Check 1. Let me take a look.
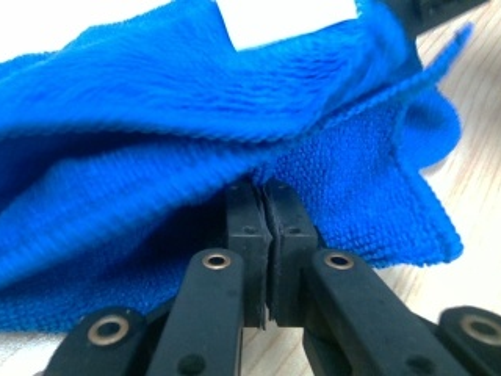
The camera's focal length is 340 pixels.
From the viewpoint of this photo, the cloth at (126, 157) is 0.080 m away.
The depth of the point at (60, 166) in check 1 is 0.079 m.
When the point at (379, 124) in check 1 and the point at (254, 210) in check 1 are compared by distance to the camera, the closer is the point at (254, 210) in check 1.
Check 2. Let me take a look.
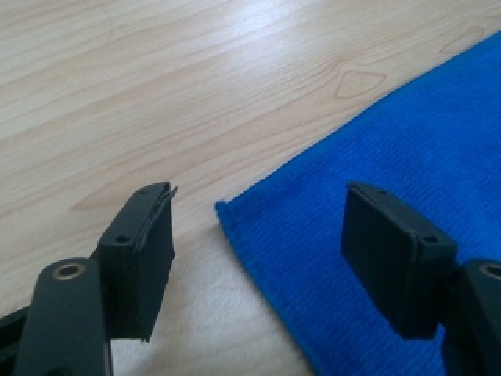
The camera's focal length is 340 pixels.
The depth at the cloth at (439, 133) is 0.155 m.
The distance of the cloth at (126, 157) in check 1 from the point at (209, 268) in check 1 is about 0.035 m.
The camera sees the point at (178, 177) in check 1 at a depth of 0.079 m.
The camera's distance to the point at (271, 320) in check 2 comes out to 0.114 m.
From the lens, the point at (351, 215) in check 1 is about 0.102 m away.
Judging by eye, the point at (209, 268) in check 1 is 0.065 m from the camera.
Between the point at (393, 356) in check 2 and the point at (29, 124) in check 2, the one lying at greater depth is the point at (29, 124) in check 2.
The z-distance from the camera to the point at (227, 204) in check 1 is 0.087 m.
